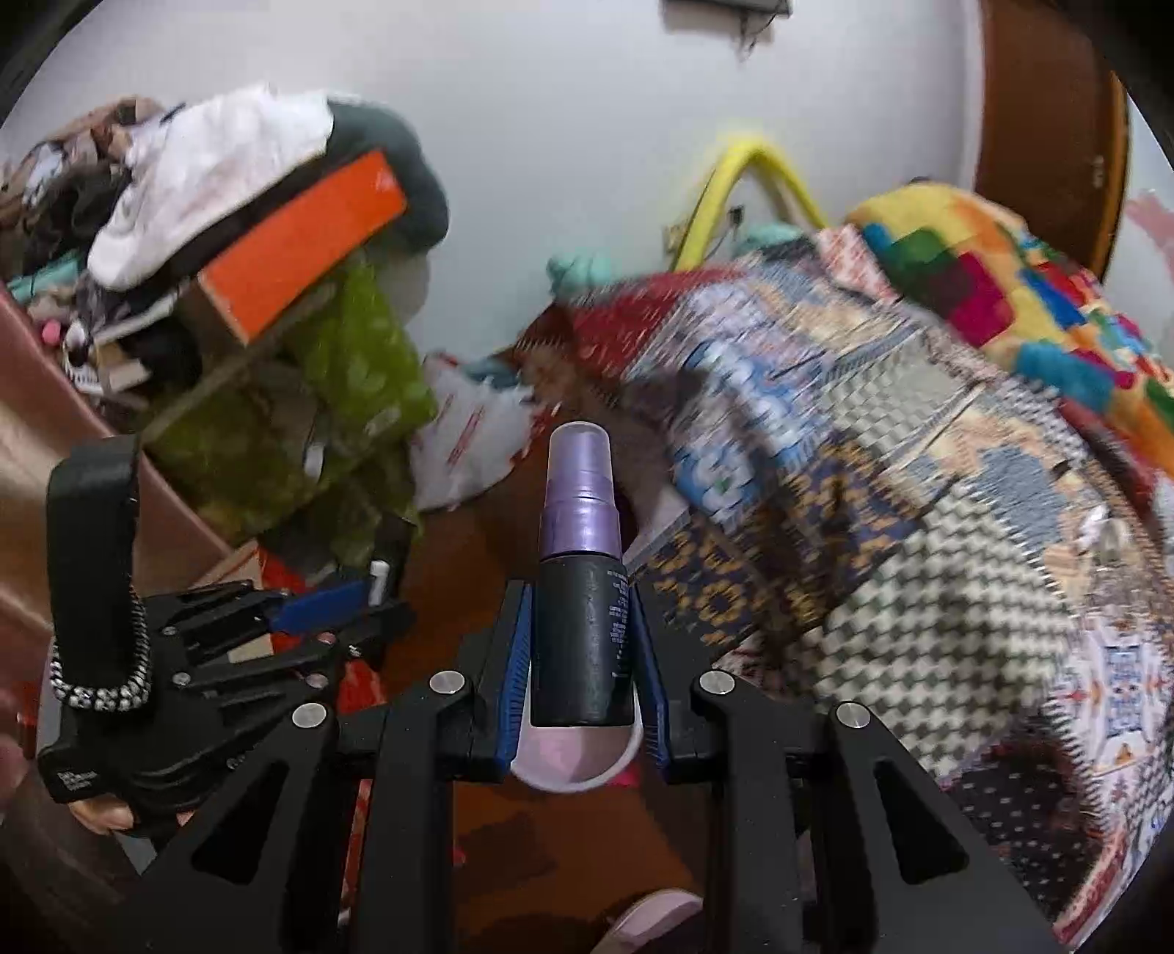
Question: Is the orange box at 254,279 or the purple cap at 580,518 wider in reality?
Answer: orange box

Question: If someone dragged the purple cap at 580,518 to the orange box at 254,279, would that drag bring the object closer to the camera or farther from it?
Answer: farther

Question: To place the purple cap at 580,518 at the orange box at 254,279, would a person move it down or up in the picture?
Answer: up

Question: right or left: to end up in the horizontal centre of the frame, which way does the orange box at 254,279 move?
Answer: right

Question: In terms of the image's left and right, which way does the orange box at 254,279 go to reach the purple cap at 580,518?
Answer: right

